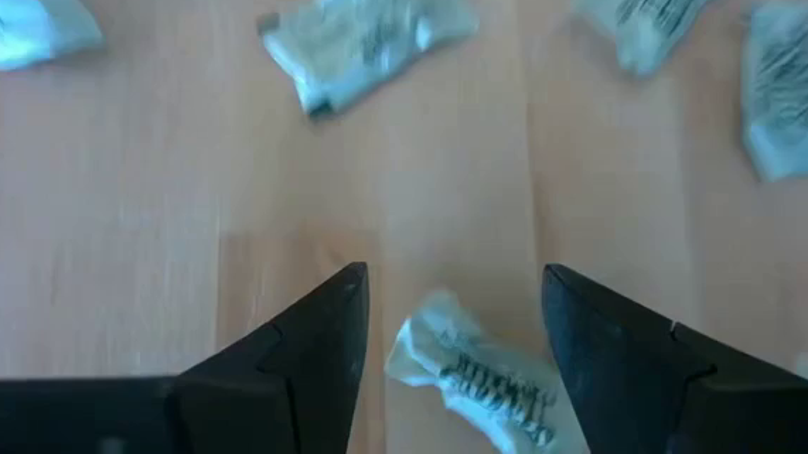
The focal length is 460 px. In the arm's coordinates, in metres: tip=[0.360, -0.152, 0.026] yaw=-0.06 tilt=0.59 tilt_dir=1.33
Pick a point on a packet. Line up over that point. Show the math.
Packet: pixel (501, 388)
Going straight down, the gripper lands at: (446, 286)
Gap right in the picture ≈ 0.013 m
Gap up in the picture ≈ -0.025 m
Picture right, in the arm's axes = (cos(yaw), sin(yaw)) = (cos(-0.06), sin(-0.06)) = (0.998, -0.060)
Picture up, in the arm's axes = (-sin(yaw), cos(yaw)) = (0.060, 0.998)
Move = gap right * picture right + gap up * picture up = 0.013 * (0.998, -0.060) + (-0.025) * (0.060, 0.998) = (0.011, -0.026) m
Goal = tip + move = (0.360, -0.152) + (0.011, -0.026) = (0.371, -0.178) m
Distance to move = sqrt(0.011^2 + (-0.026)^2) = 0.028 m
Already lined up (within 0.02 m)? 0.028 >= 0.02, so no
